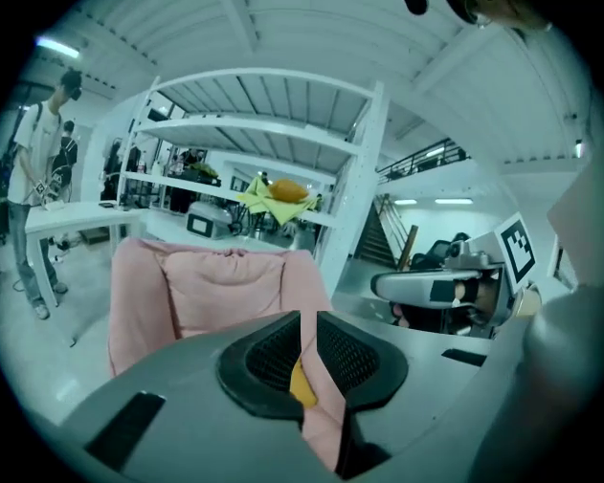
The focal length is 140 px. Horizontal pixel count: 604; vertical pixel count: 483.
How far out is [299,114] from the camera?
1.023 meters

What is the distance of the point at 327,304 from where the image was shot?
496 millimetres

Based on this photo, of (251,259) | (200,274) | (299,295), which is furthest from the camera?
(299,295)

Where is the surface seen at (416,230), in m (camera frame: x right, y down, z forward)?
(2.889, -0.265, 3.062)

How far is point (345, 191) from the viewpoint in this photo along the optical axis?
0.745 metres

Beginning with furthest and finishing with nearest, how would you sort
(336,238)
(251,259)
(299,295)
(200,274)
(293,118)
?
(293,118), (336,238), (299,295), (251,259), (200,274)

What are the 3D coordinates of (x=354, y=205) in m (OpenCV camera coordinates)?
(0.444, -0.309, 1.161)

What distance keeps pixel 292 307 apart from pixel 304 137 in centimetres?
80.4

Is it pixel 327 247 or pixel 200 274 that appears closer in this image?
pixel 200 274

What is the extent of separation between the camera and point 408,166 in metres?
3.727

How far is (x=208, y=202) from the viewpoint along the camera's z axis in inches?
39.63

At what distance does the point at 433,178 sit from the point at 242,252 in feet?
14.473

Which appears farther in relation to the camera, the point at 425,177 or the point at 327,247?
the point at 425,177

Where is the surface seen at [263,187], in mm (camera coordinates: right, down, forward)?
(-209, -292, 749)

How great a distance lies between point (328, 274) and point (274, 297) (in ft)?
2.892

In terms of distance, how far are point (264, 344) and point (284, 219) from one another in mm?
666

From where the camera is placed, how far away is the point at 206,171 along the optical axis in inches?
41.29

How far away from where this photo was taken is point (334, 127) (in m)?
1.096

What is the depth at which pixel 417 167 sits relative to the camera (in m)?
3.415

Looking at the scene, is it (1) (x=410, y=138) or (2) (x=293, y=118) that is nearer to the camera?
(2) (x=293, y=118)

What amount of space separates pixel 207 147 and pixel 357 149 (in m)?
1.445

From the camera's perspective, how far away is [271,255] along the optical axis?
1.660ft

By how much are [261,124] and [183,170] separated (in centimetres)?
88.6
